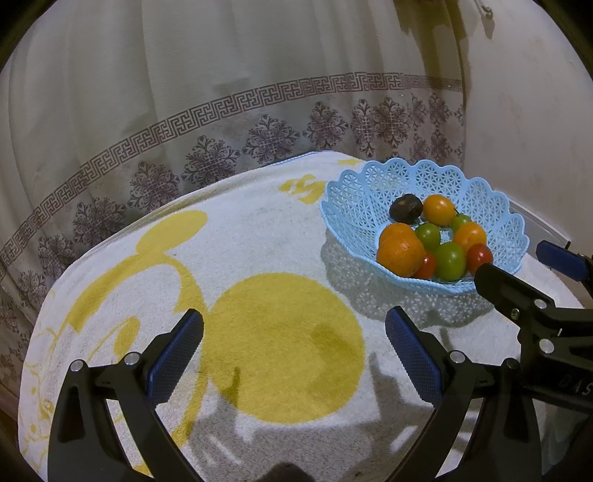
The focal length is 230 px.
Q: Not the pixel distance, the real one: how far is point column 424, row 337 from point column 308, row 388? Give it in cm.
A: 10.3 cm
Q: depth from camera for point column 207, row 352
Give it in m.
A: 0.181 m
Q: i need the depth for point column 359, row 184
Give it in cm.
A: 26.9 cm
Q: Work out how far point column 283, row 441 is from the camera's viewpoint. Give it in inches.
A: 4.5 in
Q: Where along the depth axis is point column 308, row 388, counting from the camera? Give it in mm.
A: 144 mm
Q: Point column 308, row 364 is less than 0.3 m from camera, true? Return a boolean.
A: True
